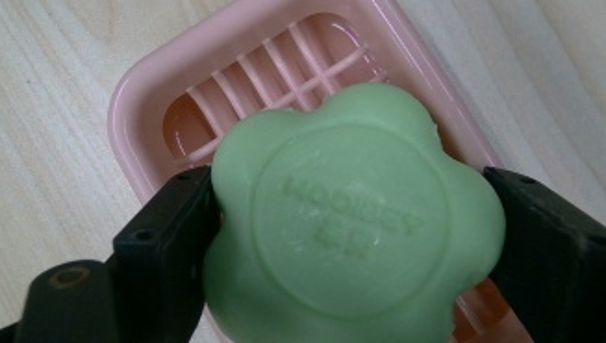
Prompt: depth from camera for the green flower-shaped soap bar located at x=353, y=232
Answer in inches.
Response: 2.8 in

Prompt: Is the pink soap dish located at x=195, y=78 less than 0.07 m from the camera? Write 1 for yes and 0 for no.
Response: 0

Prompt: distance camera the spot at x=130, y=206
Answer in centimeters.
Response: 14.1 cm

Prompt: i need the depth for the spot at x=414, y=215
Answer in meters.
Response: 0.070 m

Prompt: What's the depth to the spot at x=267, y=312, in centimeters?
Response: 7.3 cm

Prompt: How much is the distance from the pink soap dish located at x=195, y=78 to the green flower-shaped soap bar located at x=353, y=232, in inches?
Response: 2.7 in

